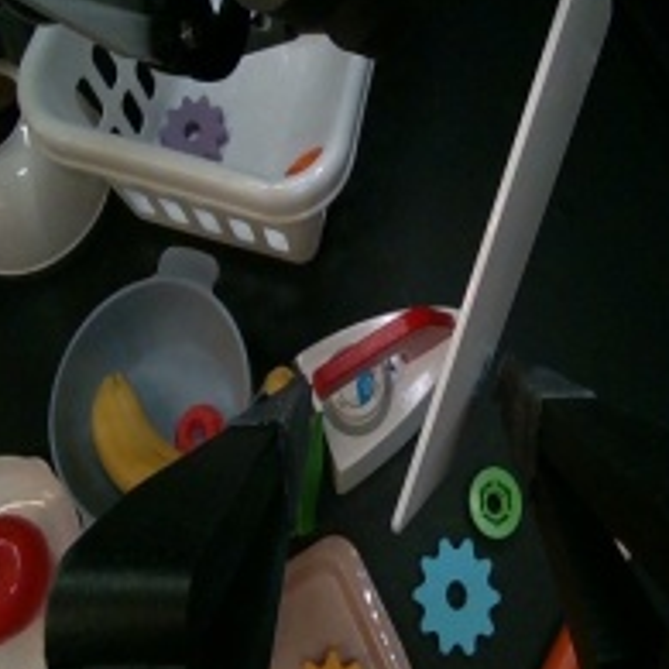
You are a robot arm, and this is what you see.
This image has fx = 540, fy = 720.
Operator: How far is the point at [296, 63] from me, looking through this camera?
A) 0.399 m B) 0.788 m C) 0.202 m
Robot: A) 0.399 m
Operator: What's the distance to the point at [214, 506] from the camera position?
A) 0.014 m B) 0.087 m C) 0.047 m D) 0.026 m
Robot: B) 0.087 m
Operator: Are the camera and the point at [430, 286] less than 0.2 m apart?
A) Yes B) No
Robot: B) No
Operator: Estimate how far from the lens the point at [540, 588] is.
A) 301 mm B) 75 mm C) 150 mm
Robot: A) 301 mm
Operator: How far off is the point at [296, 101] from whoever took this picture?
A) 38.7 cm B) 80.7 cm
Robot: A) 38.7 cm
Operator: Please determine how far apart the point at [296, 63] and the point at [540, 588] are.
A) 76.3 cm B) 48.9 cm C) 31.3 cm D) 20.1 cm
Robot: C) 31.3 cm
